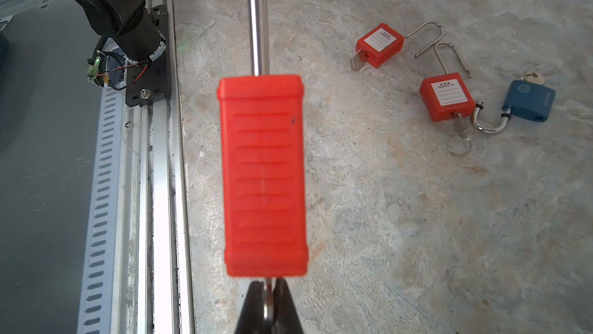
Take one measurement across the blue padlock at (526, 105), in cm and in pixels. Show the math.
Actual span: about 3.8 cm
Opposite edges: (523, 118), (533, 83)
Span in the image = sqrt((533 - 523)^2 + (118 - 83)^2) = 36 px
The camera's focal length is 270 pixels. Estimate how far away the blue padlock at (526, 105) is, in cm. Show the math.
Depth = focal length * actual span / span in the image = 270 * 3.8 / 36 = 28.5 cm
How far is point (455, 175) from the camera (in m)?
0.285
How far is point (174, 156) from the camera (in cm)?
37.2
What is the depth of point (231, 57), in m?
0.427
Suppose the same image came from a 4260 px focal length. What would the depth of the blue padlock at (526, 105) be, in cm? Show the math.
Depth = focal length * actual span / span in the image = 4260 * 3.8 / 36 = 449.7 cm
